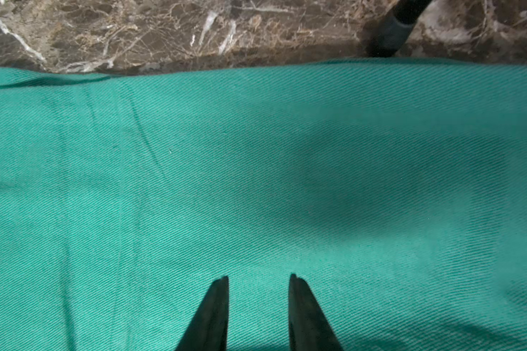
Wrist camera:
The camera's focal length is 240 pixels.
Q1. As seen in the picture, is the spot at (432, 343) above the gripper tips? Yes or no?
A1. no

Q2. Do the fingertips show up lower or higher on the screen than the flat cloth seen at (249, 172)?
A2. lower

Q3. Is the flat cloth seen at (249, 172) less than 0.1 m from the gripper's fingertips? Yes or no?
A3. yes

